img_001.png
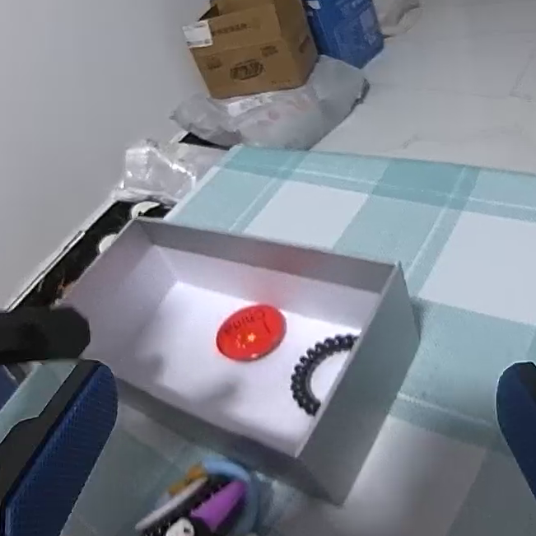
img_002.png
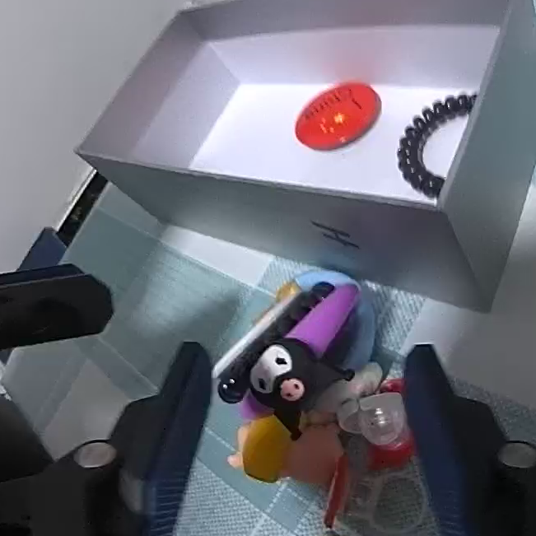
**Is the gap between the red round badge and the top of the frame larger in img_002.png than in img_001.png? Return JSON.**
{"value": "no"}

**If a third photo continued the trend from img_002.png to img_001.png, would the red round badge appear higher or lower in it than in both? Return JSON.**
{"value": "lower"}

